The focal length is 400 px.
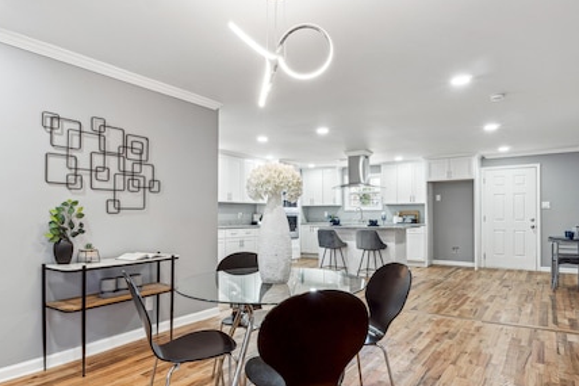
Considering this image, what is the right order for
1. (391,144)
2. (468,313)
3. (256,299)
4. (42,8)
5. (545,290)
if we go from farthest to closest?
1. (391,144)
2. (545,290)
3. (468,313)
4. (42,8)
5. (256,299)

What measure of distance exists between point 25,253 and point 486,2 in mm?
3376

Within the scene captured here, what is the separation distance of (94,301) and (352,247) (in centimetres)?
488

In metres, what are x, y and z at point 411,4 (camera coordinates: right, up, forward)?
(0.71, 1.09, 2.42)

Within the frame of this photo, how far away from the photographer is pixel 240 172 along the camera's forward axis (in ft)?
26.3

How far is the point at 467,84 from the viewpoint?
381 cm

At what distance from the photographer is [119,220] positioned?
3366 mm

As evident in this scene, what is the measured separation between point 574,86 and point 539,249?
4.40 m

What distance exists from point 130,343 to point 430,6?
3419 millimetres

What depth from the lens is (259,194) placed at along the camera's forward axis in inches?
93.3

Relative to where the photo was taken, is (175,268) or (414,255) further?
(414,255)

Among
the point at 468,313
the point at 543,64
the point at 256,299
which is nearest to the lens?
the point at 256,299

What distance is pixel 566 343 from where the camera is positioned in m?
3.34

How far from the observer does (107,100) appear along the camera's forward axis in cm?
336

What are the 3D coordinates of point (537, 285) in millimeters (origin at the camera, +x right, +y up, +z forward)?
(3755, -1401, 5974)

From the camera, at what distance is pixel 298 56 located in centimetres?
313

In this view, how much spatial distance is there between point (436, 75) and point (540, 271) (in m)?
5.50

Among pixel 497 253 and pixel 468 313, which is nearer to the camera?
pixel 468 313

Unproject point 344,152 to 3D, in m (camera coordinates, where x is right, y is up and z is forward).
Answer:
(1.03, 0.75, 7.62)

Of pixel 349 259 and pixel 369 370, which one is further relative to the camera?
pixel 349 259

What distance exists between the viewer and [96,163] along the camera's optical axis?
10.6 feet

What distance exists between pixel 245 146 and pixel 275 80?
137 inches

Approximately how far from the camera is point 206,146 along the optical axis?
4.22m
